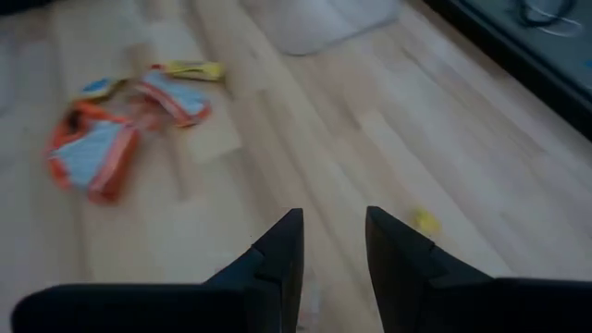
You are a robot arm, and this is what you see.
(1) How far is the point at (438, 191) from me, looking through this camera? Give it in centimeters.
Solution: 22.6 centimeters
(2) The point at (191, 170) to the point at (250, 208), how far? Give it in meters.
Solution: 0.061 meters
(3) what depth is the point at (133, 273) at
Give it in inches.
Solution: 8.1 inches
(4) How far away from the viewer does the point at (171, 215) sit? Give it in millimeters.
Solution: 225 millimeters
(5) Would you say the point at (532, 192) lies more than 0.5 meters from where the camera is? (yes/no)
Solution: no
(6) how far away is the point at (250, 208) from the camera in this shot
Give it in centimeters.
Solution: 22.5 centimeters
